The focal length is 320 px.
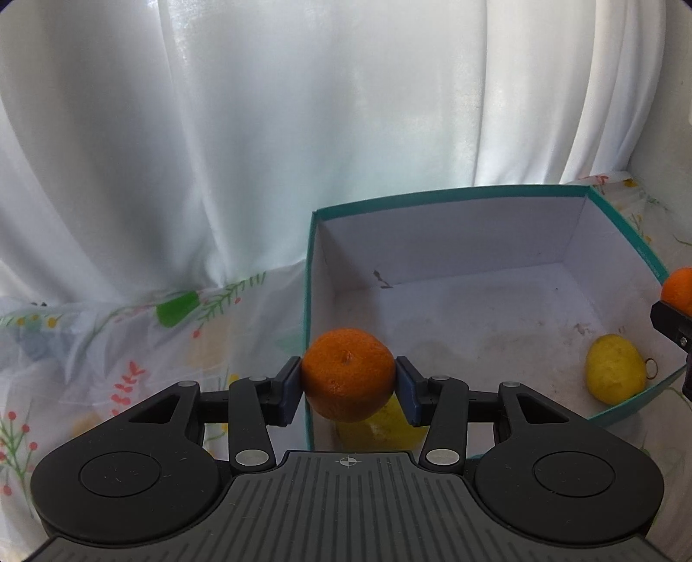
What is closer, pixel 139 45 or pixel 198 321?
pixel 139 45

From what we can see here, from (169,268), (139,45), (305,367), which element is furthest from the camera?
(169,268)

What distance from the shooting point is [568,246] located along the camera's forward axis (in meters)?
0.30

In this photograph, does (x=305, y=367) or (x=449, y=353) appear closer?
(x=305, y=367)

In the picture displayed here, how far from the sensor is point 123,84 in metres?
0.18

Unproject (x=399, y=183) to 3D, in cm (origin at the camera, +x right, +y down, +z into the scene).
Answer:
(6.1, -11.7, 35.3)

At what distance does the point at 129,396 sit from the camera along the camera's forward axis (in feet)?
0.91

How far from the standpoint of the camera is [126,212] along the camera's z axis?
257mm

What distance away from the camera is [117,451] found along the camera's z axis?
5.2 cm

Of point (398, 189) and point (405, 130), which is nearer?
point (405, 130)

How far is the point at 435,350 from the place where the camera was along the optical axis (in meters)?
0.28

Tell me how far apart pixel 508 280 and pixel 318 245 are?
0.681ft

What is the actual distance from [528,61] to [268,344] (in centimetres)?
42.3

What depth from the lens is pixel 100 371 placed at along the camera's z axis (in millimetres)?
289

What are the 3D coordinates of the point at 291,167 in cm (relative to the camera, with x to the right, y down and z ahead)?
(-5.3, -11.5, 29.6)

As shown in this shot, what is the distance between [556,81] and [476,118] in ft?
0.45

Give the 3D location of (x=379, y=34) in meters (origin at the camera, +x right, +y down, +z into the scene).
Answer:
(0.029, -0.222, 0.220)

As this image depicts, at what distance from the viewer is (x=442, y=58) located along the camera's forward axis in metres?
0.25

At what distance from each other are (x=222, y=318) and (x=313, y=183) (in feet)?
0.58

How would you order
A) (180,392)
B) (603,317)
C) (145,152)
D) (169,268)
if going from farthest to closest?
(169,268) → (603,317) → (145,152) → (180,392)

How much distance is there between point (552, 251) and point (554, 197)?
7.6 centimetres

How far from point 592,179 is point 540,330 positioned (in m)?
0.36

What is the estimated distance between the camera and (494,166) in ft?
1.20
